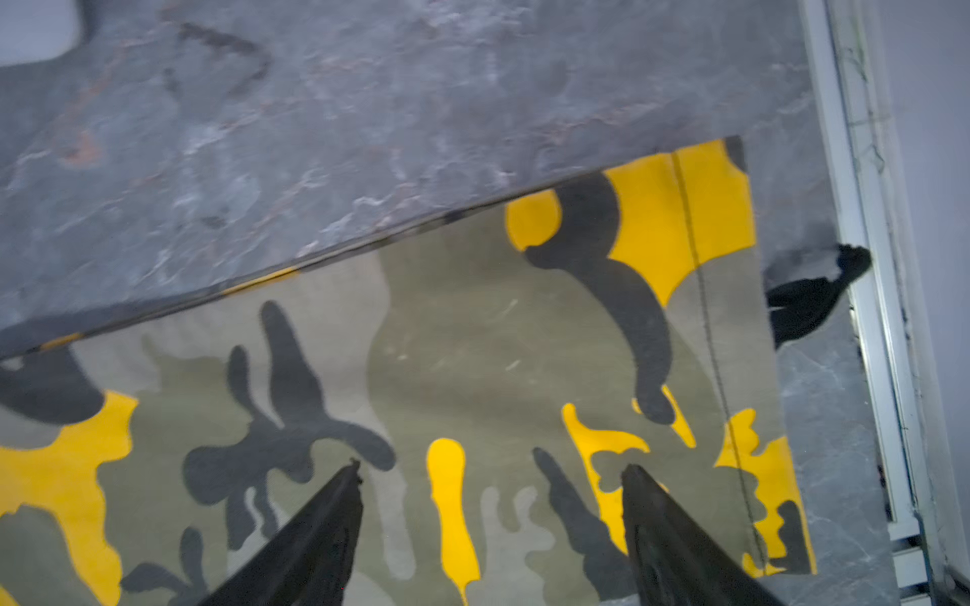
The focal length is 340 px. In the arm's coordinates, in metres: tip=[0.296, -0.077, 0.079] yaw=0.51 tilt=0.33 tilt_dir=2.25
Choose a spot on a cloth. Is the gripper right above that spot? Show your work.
Cloth: pixel (537, 344)
Spot straight below the gripper: (493, 384)
Gap right in the image ≈ 0.020 m
Gap up in the image ≈ 0.020 m
Image right, in the arm's axes = (cos(yaw), sin(yaw)) = (cos(0.51), sin(0.51)) = (0.873, 0.488)
Image up, in the arm's axes = (-sin(yaw), cos(yaw)) = (-0.488, 0.873)
Move = gap right × image right + gap up × image up = 0.020 × (0.873, 0.488) + 0.020 × (-0.488, 0.873) = (0.008, 0.027) m
New position = tip + move = (0.296, -0.077) + (0.008, 0.027) = (0.304, -0.050) m
Distance to move = √(0.008² + 0.027²) = 0.028 m
Lined up (within 0.02 m)? 0.028 ≥ 0.02, so no
